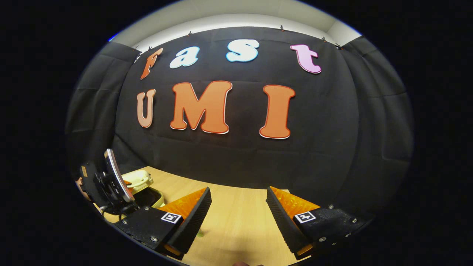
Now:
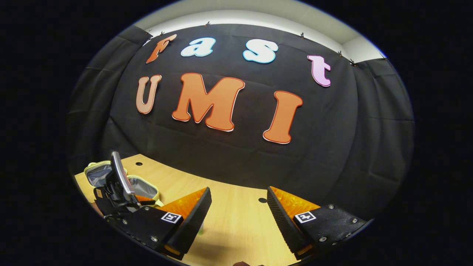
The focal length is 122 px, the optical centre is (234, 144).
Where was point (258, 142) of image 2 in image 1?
[256, 141]
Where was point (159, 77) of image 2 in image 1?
[154, 90]
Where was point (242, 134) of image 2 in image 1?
[238, 135]
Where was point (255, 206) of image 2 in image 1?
[261, 207]
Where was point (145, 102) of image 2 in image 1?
[145, 117]
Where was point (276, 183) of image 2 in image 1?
[283, 182]
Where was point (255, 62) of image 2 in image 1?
[239, 62]
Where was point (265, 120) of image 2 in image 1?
[259, 117]
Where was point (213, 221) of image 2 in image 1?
[217, 222]
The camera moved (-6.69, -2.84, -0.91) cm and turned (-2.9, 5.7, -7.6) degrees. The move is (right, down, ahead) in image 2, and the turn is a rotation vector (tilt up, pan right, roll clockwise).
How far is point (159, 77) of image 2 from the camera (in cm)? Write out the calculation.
Match in image 1: (154, 90)
Lens distortion: too large to triangulate
Depth ≈ 51.7 cm
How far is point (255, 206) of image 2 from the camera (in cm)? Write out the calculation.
Match in image 1: (261, 207)
Lens distortion: too large to triangulate
Depth ≈ 58.0 cm
